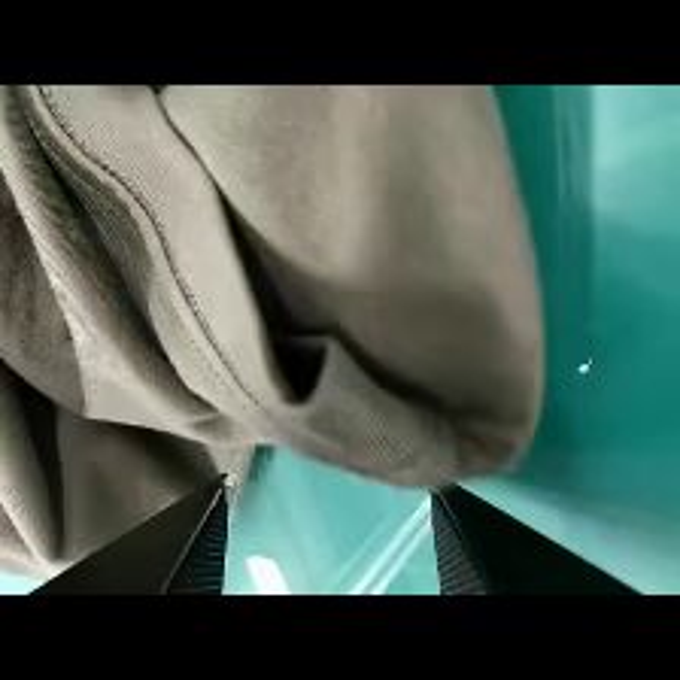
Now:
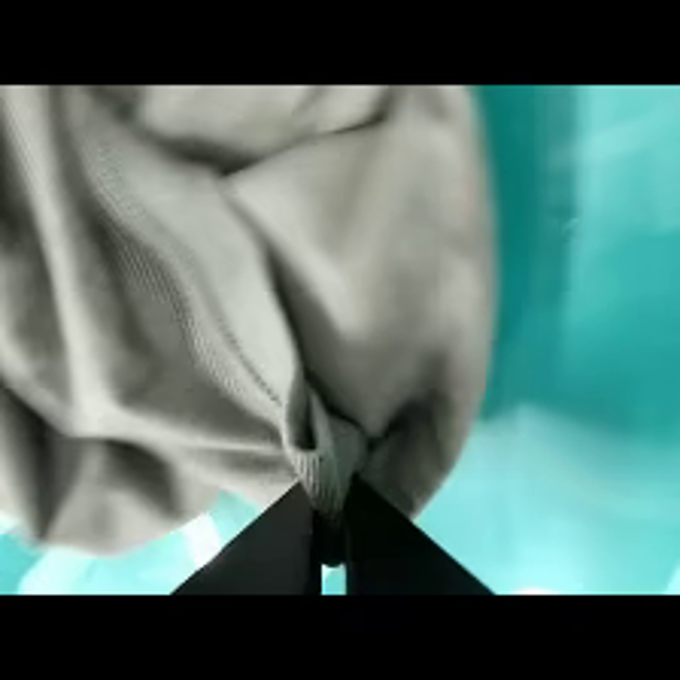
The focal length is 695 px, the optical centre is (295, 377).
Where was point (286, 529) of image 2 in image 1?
on the gripper
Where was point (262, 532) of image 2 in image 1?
on the gripper
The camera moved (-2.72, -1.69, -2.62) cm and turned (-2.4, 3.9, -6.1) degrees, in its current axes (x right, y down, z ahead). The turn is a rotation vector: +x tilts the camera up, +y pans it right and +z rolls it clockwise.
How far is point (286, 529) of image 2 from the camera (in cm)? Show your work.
Same point in image 1: it moves with the camera, so can't triangulate
Depth by eye ≈ 15.5 cm
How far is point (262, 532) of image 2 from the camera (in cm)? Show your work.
Same point in image 1: it moves with the camera, so can't triangulate
Depth by eye ≈ 15.4 cm
